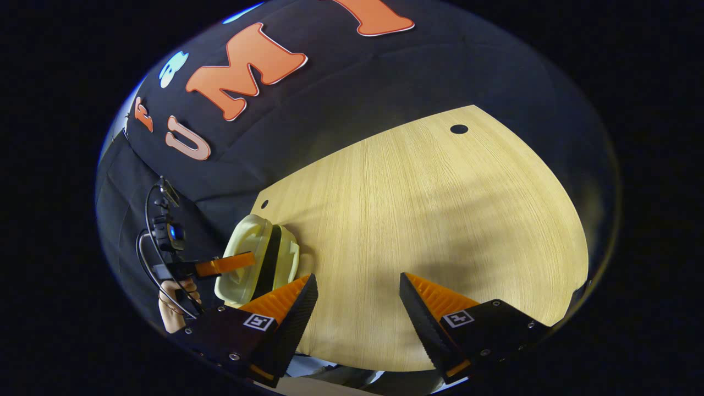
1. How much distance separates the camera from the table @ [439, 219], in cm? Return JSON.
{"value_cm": 31}
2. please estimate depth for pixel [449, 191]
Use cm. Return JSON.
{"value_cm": 33}
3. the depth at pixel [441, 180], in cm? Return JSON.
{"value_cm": 35}
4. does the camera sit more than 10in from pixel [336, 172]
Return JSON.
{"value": true}
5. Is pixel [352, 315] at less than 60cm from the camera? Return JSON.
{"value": true}
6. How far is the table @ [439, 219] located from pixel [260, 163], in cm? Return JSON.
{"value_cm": 71}
